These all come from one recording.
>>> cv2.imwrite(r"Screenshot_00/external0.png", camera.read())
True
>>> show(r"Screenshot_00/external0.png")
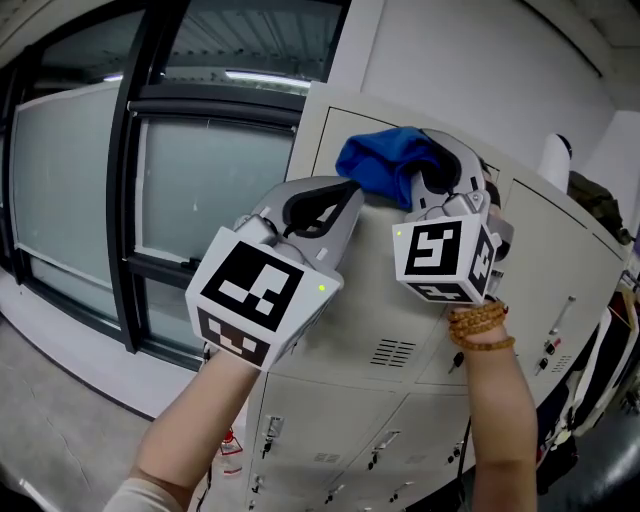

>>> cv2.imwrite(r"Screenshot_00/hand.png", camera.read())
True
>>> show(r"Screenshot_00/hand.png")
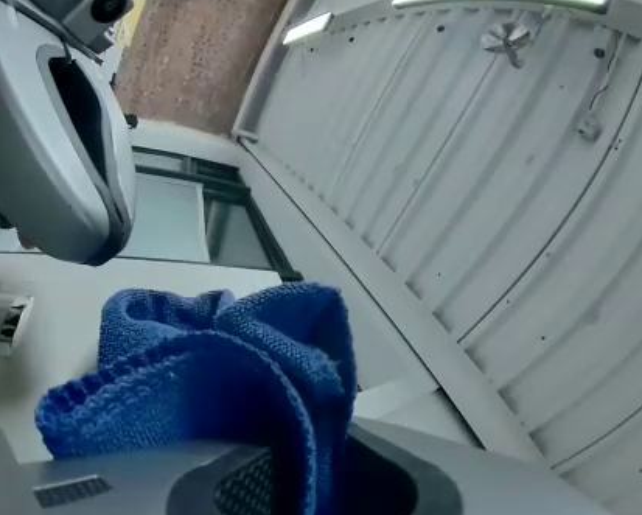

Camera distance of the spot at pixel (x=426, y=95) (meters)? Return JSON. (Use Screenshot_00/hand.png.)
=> {"answer_m": 1.35}
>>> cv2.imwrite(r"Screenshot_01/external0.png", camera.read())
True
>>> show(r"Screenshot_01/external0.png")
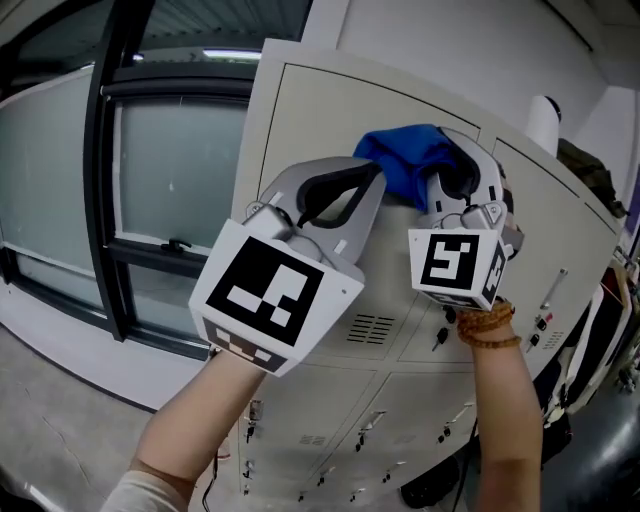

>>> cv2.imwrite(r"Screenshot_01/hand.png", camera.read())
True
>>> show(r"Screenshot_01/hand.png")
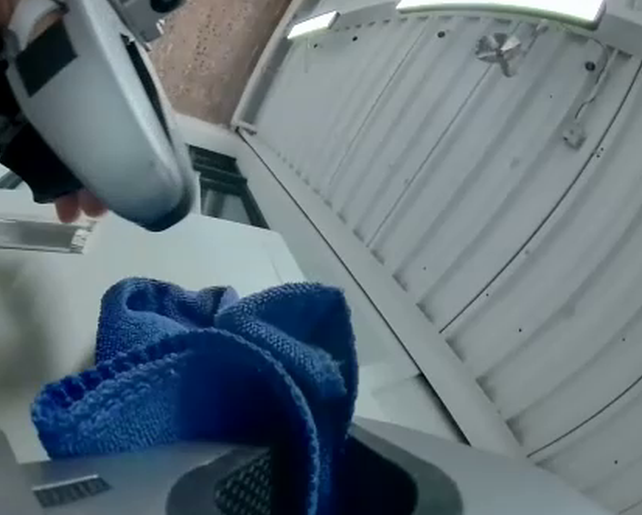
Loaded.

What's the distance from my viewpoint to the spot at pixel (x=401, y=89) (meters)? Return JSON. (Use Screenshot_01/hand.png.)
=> {"answer_m": 1.58}
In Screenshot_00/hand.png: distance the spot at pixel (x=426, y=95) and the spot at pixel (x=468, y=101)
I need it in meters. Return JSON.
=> {"answer_m": 0.33}
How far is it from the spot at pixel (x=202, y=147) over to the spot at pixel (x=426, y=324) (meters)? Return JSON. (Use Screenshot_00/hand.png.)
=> {"answer_m": 3.87}
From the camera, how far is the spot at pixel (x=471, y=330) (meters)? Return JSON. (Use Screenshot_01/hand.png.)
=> {"answer_m": 0.97}
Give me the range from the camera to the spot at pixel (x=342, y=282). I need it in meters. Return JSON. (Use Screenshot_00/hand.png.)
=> {"answer_m": 1.32}
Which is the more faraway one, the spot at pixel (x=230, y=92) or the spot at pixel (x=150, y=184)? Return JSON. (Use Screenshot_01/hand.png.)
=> {"answer": "spot at pixel (x=230, y=92)"}
